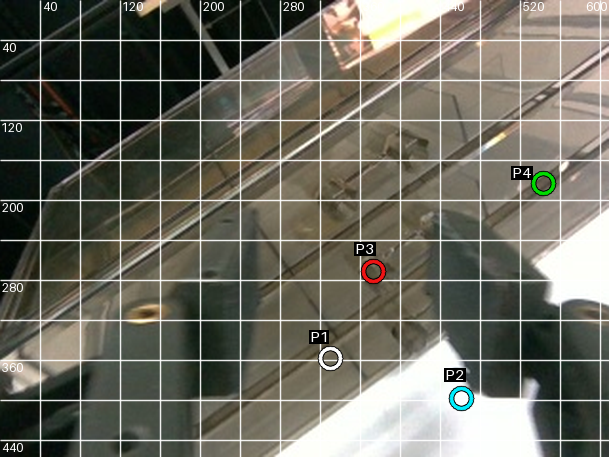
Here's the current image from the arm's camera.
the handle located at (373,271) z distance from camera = 14.3 cm
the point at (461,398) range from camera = 14.9 cm
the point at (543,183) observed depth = 15.5 cm
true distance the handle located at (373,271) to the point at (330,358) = 3.8 cm
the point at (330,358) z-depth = 15.3 cm
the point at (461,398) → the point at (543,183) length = 8.6 cm
